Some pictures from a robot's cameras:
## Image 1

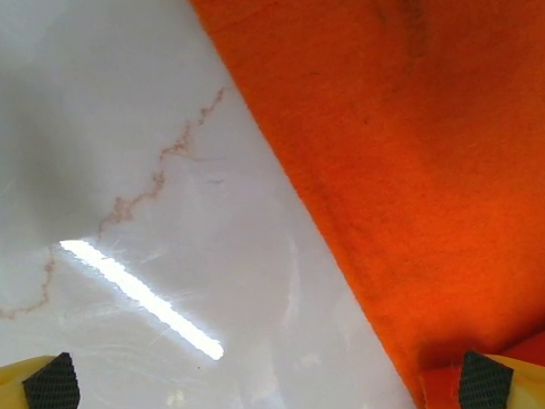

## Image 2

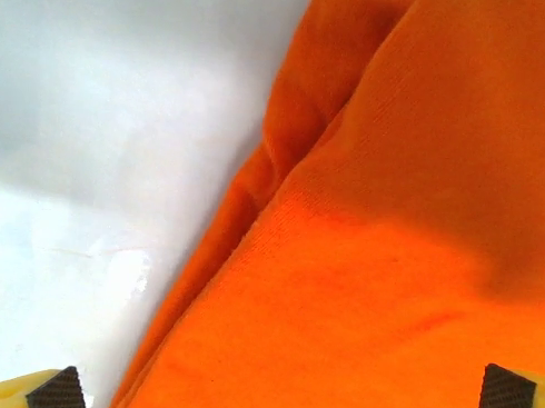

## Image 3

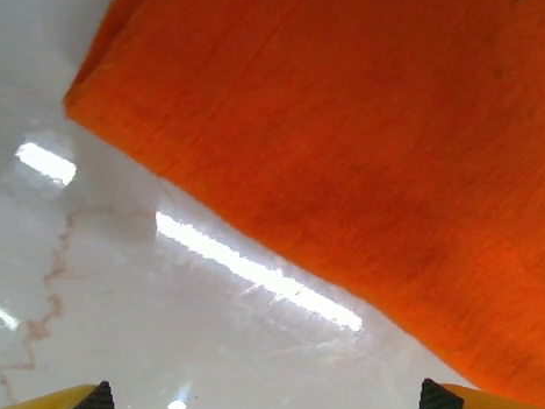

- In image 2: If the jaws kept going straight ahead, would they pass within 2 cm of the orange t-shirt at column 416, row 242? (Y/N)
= N
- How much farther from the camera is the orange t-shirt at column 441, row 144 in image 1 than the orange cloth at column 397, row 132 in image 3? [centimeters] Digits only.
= 2.9
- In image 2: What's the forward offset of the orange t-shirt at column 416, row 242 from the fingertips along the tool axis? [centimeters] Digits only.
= 4.0
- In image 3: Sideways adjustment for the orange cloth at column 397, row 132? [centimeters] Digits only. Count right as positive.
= 2.9
